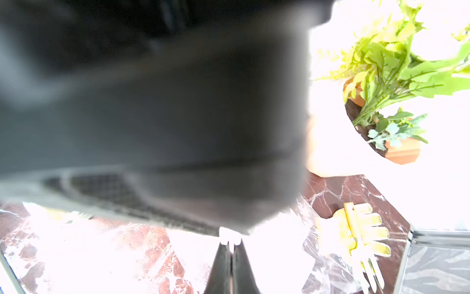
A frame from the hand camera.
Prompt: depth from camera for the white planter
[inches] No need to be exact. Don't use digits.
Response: fourteen inches

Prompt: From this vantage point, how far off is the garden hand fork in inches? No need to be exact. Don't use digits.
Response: sixteen inches

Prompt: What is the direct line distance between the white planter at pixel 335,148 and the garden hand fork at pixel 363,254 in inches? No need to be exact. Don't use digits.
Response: eleven inches

